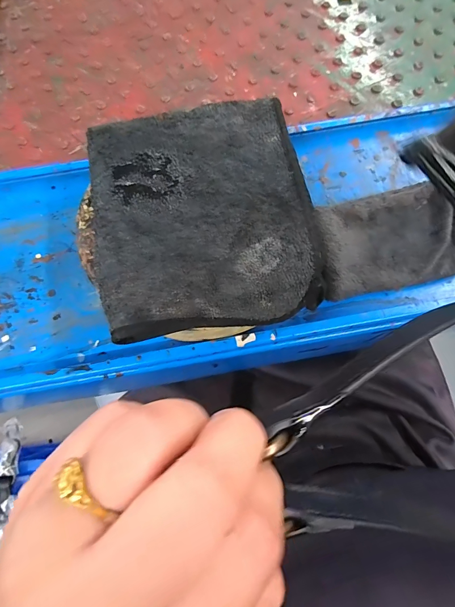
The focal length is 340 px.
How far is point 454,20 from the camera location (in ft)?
1.335

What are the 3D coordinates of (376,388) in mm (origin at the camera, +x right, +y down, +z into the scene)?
(201, 113, 477)

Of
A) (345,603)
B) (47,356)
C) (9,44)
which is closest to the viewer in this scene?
(345,603)

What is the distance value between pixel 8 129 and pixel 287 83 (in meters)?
0.321

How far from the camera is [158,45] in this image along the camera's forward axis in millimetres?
386

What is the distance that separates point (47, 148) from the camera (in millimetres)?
343

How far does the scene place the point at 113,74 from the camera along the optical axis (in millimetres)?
372

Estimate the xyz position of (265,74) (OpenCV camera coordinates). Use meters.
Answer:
(0.044, -0.266, 0.374)

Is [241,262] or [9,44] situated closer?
[241,262]

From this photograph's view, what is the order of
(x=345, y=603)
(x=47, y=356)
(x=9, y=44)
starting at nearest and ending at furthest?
(x=345, y=603) → (x=47, y=356) → (x=9, y=44)

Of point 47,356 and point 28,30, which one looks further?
point 28,30

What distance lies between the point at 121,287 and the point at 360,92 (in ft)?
1.149

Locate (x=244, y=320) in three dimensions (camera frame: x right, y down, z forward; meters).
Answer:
(0.010, 0.010, 0.218)

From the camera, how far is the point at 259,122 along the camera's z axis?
0.834ft

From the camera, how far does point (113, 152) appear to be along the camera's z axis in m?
0.243

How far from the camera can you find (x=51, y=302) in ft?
0.919

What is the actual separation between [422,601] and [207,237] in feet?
0.728

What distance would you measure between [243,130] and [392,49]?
0.924 ft

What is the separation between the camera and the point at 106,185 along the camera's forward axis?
236mm

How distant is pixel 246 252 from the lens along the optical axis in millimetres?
220

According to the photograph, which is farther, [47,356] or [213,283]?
[47,356]

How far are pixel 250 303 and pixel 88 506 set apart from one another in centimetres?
15.3

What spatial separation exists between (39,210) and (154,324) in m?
0.192
